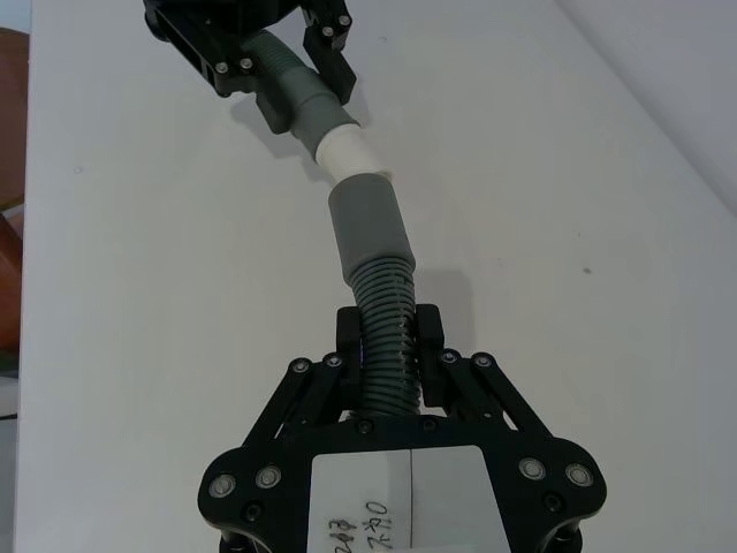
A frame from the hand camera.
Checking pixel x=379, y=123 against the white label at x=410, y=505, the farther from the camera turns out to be pixel x=379, y=123.
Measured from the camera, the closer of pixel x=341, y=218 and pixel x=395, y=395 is pixel x=395, y=395.
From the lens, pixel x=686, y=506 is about 24 cm away.
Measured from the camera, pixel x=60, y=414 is 26 cm away.
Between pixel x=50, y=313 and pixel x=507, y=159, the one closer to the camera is pixel x=50, y=313.
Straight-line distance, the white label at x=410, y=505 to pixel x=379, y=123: 32 cm.
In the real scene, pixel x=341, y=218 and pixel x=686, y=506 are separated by 24 cm, point to point.
